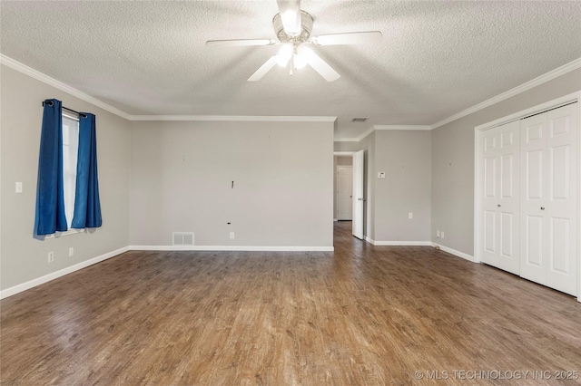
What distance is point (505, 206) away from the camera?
3.78 meters

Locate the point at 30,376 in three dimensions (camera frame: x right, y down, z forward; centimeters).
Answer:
(-160, 113, 160)

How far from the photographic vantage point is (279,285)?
3.20 m

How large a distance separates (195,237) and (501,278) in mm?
4912

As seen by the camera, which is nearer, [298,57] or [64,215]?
[298,57]

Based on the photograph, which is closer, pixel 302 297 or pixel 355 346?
pixel 355 346

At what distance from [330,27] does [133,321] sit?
121 inches

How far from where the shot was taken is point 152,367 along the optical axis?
1.69m

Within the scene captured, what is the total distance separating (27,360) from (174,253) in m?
3.08

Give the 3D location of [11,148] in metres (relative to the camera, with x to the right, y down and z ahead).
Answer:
(-3.06, -0.49, 2.85)

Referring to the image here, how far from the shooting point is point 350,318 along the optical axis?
7.75ft

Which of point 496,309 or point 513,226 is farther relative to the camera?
point 513,226

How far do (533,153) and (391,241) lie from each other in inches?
113

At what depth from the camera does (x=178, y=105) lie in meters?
4.34

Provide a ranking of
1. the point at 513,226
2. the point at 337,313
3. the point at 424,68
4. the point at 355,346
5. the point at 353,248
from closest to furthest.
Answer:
the point at 355,346 → the point at 337,313 → the point at 424,68 → the point at 513,226 → the point at 353,248

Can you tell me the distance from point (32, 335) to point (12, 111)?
2406mm

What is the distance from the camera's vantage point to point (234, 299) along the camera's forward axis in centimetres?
278

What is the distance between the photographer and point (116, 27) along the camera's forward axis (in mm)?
2238

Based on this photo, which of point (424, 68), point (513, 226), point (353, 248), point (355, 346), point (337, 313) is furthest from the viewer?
point (353, 248)

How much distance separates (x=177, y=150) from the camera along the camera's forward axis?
5.04 m

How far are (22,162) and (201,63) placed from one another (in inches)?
92.5

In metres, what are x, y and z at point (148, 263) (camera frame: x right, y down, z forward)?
(-2.26, 1.12, 4.14)

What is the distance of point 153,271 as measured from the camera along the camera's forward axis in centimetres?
373
